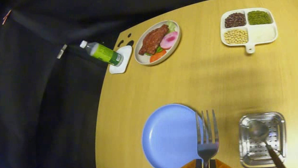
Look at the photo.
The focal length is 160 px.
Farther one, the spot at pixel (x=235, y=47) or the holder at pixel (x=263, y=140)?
The spot at pixel (x=235, y=47).
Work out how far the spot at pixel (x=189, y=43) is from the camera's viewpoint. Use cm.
About 48.0 cm.
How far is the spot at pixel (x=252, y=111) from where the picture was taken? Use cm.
About 27.1 cm.
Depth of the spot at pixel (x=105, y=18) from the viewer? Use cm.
About 78.7 cm.
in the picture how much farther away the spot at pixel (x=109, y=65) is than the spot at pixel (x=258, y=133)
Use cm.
About 53.6 cm.
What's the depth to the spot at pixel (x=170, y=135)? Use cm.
About 38.7 cm.
